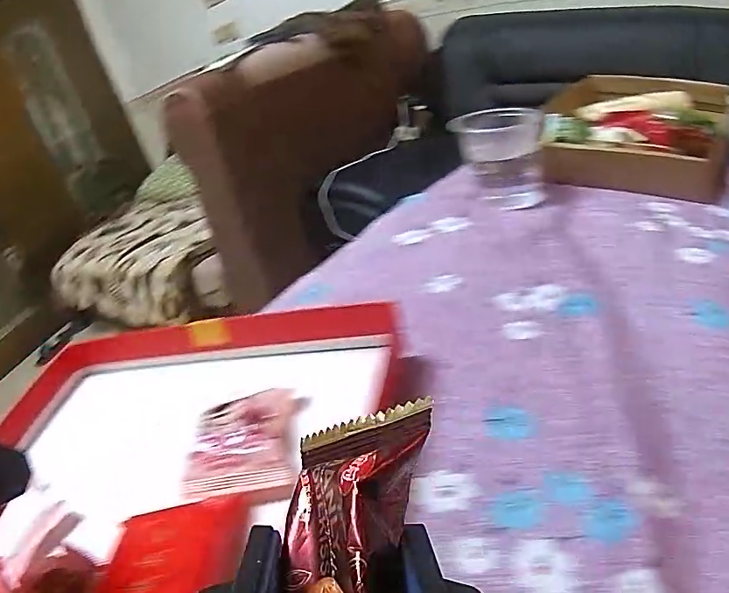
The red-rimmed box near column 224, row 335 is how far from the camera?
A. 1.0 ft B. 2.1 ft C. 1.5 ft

A.

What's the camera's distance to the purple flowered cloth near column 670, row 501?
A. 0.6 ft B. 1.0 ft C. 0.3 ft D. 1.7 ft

A.

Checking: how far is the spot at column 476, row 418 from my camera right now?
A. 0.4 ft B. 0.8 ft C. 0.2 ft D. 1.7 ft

B.

